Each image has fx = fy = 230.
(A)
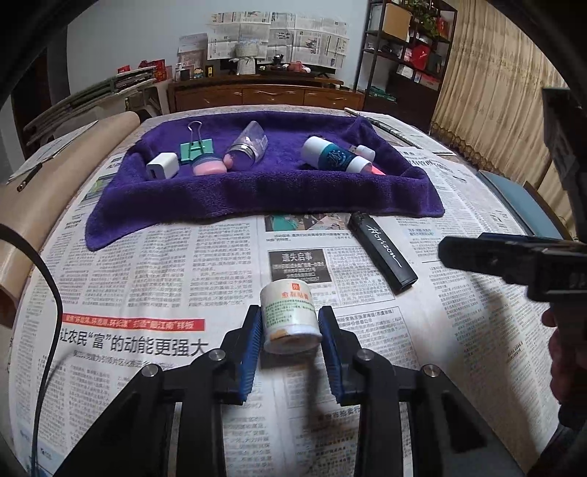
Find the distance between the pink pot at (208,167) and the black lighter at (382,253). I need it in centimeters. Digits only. 18.0
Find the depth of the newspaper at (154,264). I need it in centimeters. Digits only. 15.0
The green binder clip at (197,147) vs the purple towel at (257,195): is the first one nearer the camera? no
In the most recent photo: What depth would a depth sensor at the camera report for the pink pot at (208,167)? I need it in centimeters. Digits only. 20.4
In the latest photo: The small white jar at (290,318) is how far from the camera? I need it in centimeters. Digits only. 10.3
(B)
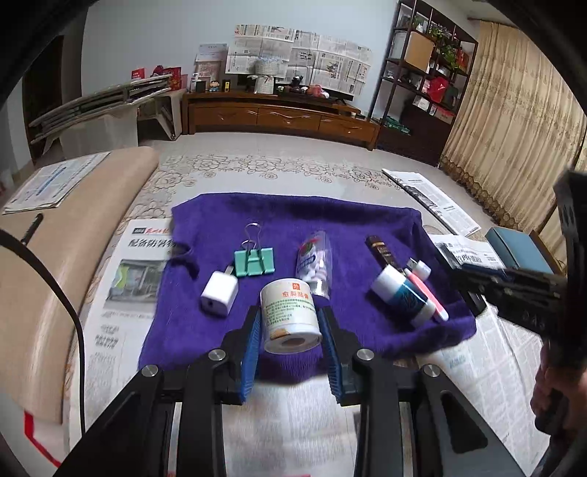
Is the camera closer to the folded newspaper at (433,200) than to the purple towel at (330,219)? no
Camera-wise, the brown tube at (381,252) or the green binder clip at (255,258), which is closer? green binder clip
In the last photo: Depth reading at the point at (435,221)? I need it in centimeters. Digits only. 41.0
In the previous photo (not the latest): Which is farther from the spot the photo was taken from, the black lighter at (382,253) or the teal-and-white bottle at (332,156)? teal-and-white bottle
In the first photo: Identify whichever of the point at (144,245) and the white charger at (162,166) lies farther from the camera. white charger at (162,166)
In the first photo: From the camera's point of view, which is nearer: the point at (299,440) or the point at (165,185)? point at (299,440)
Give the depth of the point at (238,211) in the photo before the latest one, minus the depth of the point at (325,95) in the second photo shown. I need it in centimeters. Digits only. -141.3
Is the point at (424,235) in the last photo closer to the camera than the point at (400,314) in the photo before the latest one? no
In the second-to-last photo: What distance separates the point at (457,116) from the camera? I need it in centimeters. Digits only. 164.5
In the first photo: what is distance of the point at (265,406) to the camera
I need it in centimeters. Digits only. 10.0
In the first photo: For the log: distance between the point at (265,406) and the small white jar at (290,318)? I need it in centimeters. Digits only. 5.2
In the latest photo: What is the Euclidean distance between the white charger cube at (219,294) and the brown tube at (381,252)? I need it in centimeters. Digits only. 20.9
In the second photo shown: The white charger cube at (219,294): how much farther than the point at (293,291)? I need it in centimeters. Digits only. 7.5
